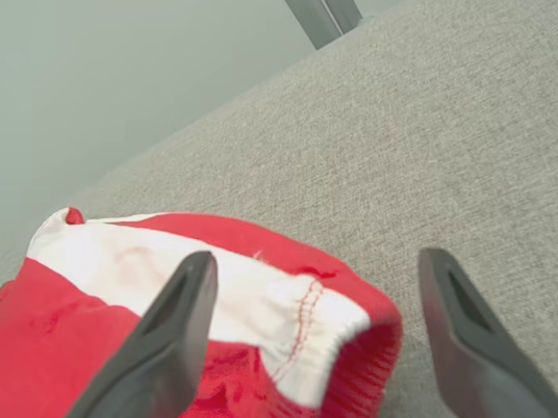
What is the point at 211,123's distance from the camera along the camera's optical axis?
0.37 meters

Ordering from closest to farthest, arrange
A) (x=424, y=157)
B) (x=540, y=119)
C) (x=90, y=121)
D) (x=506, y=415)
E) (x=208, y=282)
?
1. (x=506, y=415)
2. (x=208, y=282)
3. (x=540, y=119)
4. (x=424, y=157)
5. (x=90, y=121)

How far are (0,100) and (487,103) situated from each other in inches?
29.33

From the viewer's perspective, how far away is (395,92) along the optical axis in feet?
0.80

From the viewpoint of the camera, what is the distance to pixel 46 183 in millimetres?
852

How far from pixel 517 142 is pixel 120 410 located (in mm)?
155

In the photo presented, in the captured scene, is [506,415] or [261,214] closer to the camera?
[506,415]

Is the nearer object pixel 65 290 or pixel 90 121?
pixel 65 290

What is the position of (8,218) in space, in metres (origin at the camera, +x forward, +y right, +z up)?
(0.903, -0.467, -0.018)

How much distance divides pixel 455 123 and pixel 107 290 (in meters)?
0.16

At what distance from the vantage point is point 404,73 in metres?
0.25

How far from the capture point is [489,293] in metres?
0.14

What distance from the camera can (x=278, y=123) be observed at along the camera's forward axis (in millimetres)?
294

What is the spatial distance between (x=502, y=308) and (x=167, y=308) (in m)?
0.10

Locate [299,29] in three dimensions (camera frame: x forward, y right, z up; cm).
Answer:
(67.3, 2.7, 23.2)

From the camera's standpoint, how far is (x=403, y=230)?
6.98 inches

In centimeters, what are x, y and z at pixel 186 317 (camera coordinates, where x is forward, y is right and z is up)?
(8.8, -1.6, -1.9)

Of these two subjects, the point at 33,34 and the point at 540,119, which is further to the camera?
the point at 33,34

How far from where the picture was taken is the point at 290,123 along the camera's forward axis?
0.28 metres

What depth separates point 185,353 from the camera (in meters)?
0.08

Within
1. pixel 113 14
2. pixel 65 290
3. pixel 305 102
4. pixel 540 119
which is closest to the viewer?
pixel 540 119

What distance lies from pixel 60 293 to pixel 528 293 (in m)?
0.20
